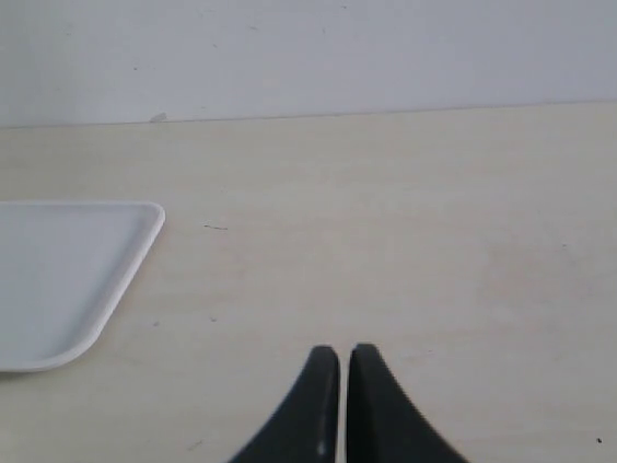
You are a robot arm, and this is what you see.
[request] In the left-right direction, how far is the tray at x=66, y=275 from the fingers? I need it in centimetres. Digits only. Count right as positive.
[reply] -21.9
[request] How far past the fingertips, in the pointing direction, is the tray at x=66, y=275? I need it in centimetres. Digits only.
[reply] 29.3
